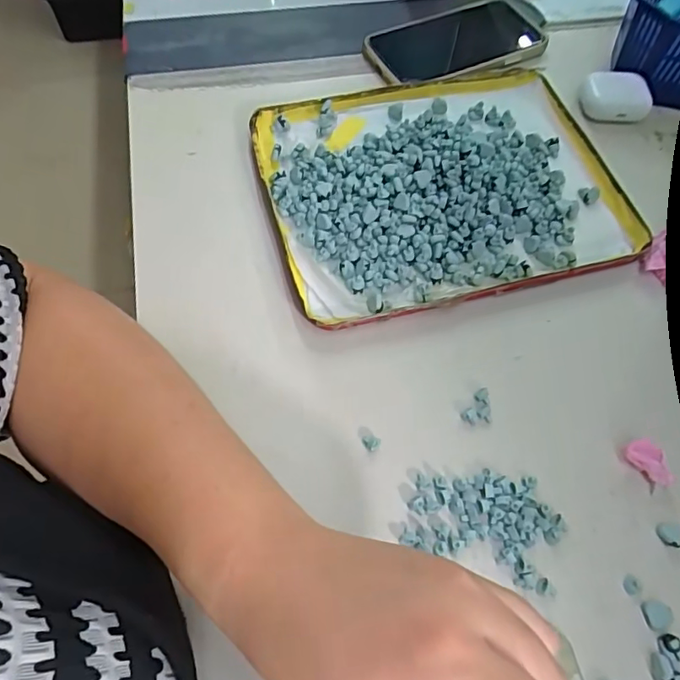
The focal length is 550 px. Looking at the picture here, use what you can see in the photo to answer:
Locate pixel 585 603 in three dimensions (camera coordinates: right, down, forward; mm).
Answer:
(123, 132, 274)

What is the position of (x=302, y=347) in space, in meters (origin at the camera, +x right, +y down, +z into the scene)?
(-0.023, 0.004, 0.336)

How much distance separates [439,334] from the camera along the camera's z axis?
1.136ft

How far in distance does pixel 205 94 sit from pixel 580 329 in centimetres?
34.8

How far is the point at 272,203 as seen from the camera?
15.05 inches

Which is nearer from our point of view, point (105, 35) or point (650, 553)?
point (650, 553)

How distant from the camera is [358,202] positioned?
1.237 ft

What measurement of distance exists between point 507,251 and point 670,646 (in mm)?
240

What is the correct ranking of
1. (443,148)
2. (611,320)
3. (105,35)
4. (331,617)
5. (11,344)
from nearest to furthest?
(331,617) → (11,344) → (611,320) → (443,148) → (105,35)

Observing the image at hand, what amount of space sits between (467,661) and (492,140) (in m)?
0.362

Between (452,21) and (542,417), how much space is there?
39.8 cm

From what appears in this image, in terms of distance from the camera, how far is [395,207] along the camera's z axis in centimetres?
37.4

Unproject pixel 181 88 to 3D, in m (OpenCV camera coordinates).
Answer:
(-0.133, -0.211, 0.459)

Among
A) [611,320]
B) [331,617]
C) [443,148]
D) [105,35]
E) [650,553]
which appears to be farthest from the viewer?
[105,35]

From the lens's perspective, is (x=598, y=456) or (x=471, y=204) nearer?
(x=598, y=456)

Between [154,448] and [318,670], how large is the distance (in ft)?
0.371

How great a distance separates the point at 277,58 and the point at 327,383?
31.0 centimetres

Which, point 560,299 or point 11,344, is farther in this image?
point 560,299

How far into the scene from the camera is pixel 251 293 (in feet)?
1.177

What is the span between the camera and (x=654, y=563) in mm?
286

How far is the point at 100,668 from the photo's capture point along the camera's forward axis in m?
0.182

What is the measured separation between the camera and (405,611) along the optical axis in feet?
0.559

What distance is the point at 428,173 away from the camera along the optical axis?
388mm
